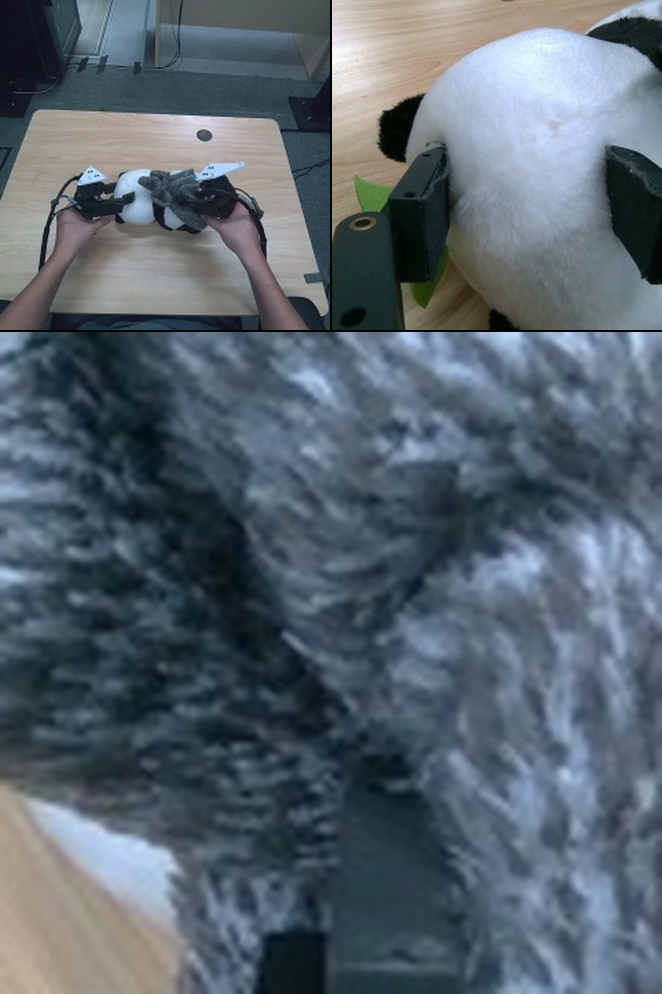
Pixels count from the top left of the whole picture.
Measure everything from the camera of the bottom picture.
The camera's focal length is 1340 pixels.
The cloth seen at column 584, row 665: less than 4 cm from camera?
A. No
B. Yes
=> A.
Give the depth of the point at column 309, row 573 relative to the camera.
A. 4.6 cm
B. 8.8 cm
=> B.
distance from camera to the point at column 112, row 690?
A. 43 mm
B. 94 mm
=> B.
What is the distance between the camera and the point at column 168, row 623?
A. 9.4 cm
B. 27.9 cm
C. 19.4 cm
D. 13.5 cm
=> A.
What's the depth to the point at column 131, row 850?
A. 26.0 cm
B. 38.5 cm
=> A.
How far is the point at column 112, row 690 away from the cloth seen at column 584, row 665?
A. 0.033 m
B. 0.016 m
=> A.
